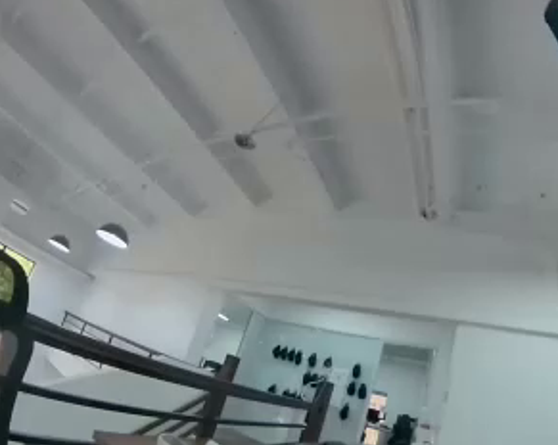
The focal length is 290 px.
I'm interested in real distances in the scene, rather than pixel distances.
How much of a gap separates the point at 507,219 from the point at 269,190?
326.1 cm

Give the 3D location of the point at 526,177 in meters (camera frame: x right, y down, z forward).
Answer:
(2.349, -0.586, 2.292)

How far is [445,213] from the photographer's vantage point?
2.97 metres

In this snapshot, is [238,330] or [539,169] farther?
[238,330]

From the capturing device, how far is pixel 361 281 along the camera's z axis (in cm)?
309.3

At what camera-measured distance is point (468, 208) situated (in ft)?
9.56

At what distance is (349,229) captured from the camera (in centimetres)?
364.5

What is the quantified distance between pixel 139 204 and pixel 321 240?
13.126 feet

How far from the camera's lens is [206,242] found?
192.60 inches

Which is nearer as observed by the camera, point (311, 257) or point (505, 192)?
point (505, 192)

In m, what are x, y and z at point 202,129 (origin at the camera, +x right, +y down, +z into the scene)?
(-0.976, -1.203, 3.786)

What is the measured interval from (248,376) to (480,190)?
4913mm

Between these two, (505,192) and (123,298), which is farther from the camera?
(123,298)

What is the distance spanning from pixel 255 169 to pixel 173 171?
60.38 inches

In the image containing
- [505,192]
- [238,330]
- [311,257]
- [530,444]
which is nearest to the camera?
[530,444]

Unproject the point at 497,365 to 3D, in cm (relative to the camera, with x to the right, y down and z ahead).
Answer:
(196.2, 118.6, 191.2)

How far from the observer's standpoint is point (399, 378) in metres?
5.68

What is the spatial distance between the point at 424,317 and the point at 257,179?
3.01m

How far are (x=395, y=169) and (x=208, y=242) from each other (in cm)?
315.8

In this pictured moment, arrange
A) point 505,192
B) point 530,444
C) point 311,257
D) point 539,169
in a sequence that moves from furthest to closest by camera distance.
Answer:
point 311,257 > point 505,192 > point 539,169 > point 530,444

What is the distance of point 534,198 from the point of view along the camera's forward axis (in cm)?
237.4

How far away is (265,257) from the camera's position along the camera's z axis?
4.02 metres

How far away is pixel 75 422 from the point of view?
1804 mm
